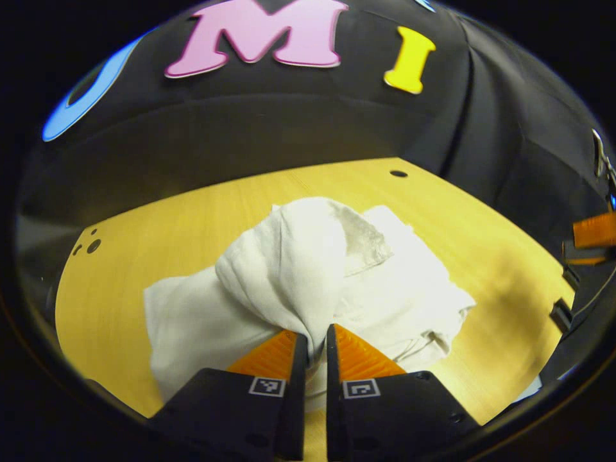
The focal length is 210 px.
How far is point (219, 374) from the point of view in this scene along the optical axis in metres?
0.06

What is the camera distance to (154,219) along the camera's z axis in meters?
0.36

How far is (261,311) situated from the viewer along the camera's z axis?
12.0 cm

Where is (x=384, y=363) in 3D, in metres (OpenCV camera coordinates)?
(0.036, 0.074, 0.076)

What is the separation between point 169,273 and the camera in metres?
0.23

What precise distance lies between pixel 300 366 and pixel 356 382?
0.03 meters

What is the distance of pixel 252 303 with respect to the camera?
123 millimetres

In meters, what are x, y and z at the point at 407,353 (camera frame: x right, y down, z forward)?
(0.093, 0.133, 0.147)

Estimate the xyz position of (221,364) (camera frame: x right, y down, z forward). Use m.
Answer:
(-0.075, 0.124, 0.124)

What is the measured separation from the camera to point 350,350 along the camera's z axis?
9.3 cm

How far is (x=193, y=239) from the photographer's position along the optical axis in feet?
0.97

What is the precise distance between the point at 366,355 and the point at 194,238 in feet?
1.01

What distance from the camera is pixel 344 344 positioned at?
0.328 ft

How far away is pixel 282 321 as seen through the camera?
0.12 meters

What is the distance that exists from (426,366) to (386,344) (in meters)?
0.06
